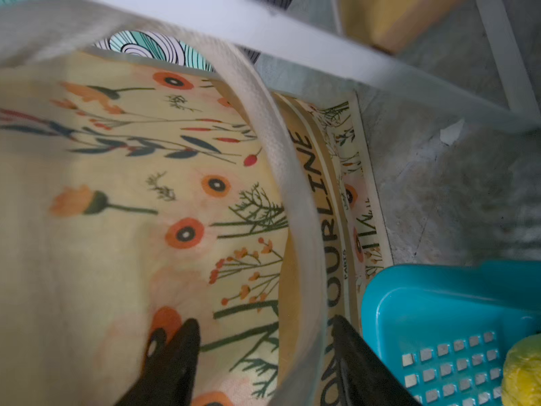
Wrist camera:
Out of the surface at <85, 206> and the surface at <215, 264>, the one further from the camera is the surface at <215, 264>.
Measured from the camera, the surface at <392, 206> is 0.237 m away.
Taking depth into account, the surface at <392, 206> and the surface at <215, 264> are 0.193 m apart.
